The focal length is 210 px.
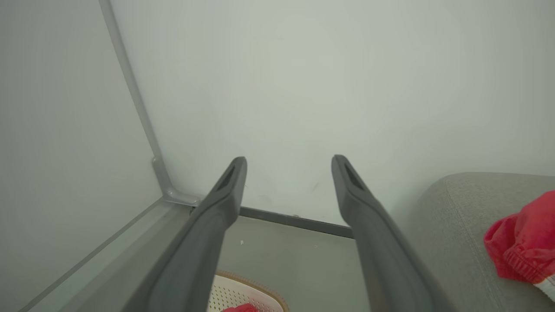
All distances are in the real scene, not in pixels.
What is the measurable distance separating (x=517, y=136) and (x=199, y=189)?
0.92 meters

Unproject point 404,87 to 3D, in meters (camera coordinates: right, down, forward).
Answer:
(0.265, -0.138, 0.442)

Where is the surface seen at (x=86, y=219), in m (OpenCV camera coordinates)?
(-0.553, 0.189, 0.594)

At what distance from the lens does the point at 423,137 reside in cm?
47.4

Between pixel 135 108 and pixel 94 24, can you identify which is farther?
pixel 135 108

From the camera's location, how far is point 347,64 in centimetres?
45.9

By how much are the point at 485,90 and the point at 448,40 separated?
0.395ft

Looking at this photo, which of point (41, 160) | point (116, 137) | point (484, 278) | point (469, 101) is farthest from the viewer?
point (116, 137)

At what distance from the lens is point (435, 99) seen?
43.0 cm

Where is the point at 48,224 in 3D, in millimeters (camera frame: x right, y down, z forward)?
(-584, 180, 511)

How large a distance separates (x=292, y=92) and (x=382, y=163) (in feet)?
0.95

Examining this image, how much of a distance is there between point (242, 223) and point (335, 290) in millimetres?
384

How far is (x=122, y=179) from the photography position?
26.94 inches

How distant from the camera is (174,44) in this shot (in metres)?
0.58

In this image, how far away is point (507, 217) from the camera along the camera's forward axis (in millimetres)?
256

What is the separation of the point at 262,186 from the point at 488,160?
23.01 inches

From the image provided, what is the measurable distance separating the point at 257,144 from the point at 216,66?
245mm

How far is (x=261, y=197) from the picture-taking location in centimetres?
74.9

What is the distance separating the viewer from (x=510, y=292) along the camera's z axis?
218mm

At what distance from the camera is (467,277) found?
0.883 ft

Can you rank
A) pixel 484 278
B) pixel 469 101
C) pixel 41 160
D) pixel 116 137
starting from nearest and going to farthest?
pixel 484 278
pixel 469 101
pixel 41 160
pixel 116 137

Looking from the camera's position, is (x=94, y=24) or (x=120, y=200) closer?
(x=94, y=24)

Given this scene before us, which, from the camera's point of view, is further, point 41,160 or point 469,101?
point 41,160
